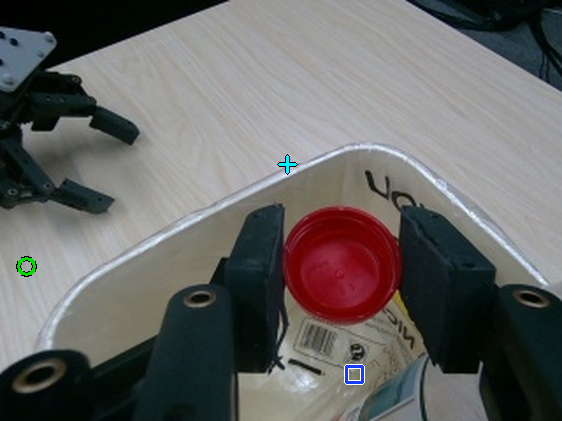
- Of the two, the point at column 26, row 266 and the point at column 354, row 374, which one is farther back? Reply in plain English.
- Looks like the point at column 26, row 266.
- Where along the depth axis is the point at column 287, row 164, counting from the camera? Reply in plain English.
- Roughly 353 millimetres.
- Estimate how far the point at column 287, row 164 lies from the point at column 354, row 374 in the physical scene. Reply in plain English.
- roughly 189 millimetres
